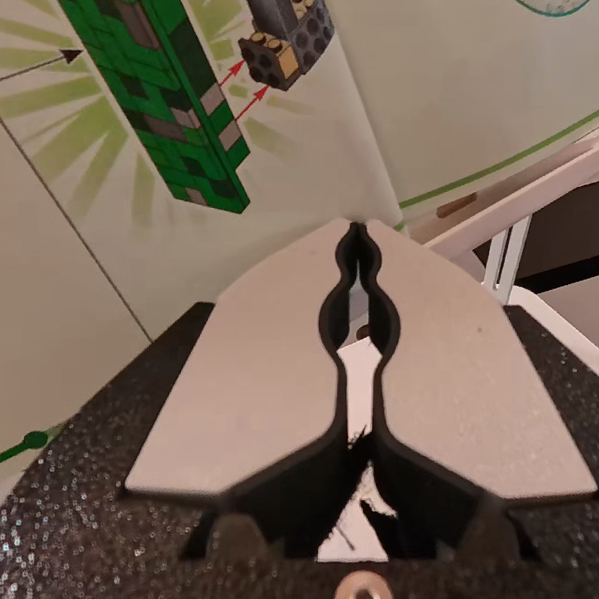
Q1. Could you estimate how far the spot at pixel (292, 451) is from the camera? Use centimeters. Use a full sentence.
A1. The image puts the spot at pixel (292, 451) at a depth of 7.1 cm.

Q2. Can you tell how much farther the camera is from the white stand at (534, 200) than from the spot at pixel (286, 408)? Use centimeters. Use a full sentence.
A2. Depth-wise, the white stand at (534, 200) exceeds the spot at pixel (286, 408) by 9.3 cm.

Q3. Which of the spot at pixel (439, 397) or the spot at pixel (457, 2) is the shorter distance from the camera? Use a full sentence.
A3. In the depth comparison of the spot at pixel (439, 397) and the spot at pixel (457, 2), the closer one is the spot at pixel (439, 397).

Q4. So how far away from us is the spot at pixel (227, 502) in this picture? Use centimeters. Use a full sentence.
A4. Looking through the camera, the spot at pixel (227, 502) is about 6.7 cm away.

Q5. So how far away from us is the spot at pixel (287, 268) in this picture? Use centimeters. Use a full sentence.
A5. The spot at pixel (287, 268) has a depth from the camera of 10.8 cm.

